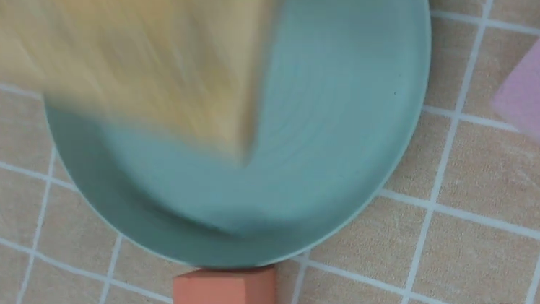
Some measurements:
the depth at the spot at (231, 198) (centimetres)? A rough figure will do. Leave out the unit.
31
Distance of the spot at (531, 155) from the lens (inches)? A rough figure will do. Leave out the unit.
10
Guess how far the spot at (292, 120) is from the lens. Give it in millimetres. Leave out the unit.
299
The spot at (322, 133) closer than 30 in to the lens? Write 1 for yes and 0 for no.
1
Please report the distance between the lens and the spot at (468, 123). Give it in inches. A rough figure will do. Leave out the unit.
11
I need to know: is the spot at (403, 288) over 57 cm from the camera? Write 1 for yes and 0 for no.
0
